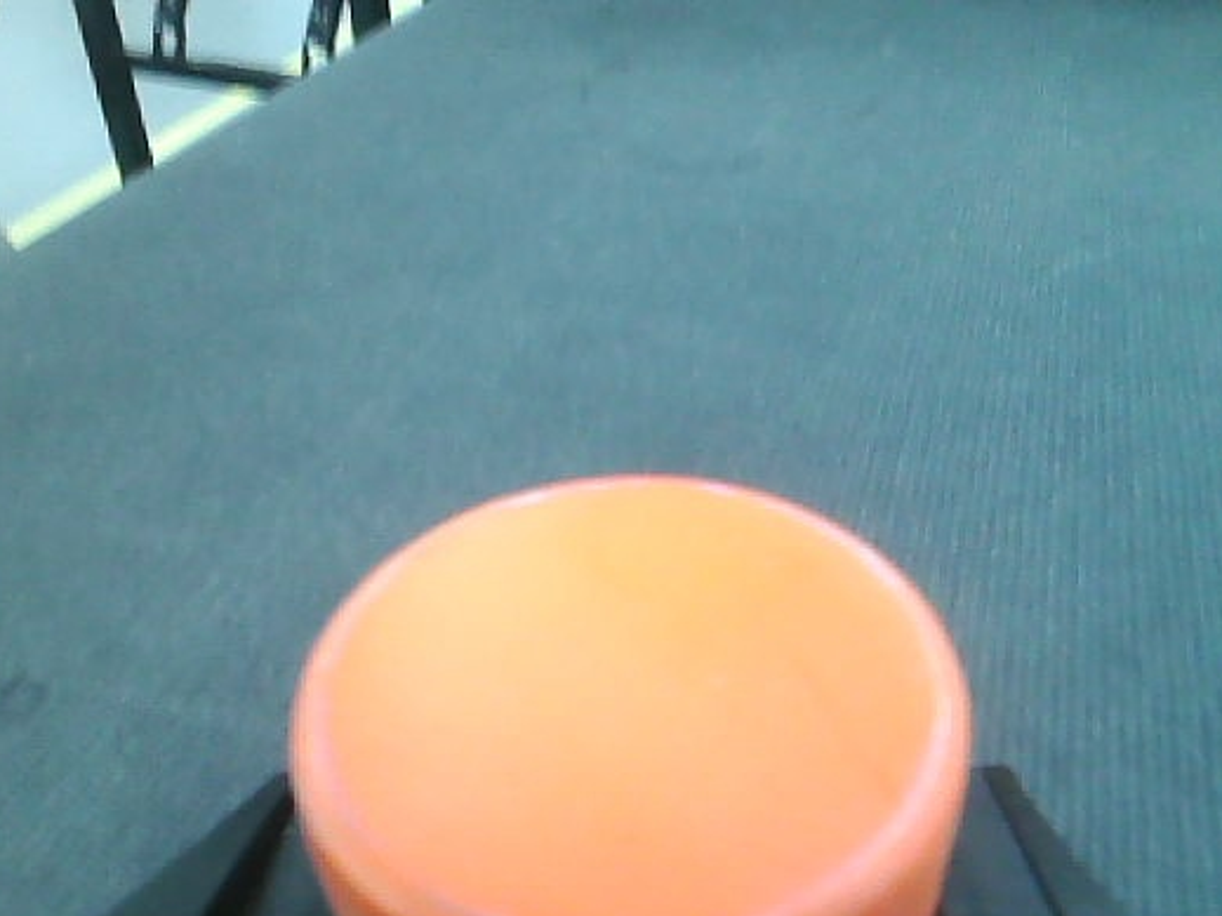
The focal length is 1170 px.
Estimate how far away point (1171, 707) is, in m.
0.179
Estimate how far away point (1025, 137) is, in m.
0.353
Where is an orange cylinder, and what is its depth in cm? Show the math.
Pixel: (629, 735)
Edges: (297, 802), (961, 802)
Size in the image = 961 - 297 = 664 px
Actual size ~ 4.1 cm
Distance = focal length * actual size / size in the image = 1170 * 4.1 / 664 = 7.2 cm
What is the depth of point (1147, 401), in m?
0.243
